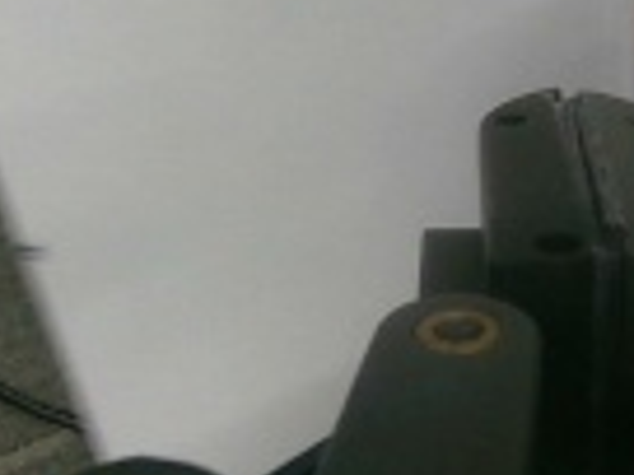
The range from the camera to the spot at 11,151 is 6.3 inches.
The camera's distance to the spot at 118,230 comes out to 6.1 inches.
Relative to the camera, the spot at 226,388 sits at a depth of 6.0 inches.
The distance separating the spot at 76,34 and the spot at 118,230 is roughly 1.2 inches.
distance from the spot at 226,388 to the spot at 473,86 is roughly 2.3 inches
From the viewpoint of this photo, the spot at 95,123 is 6.3 inches away.
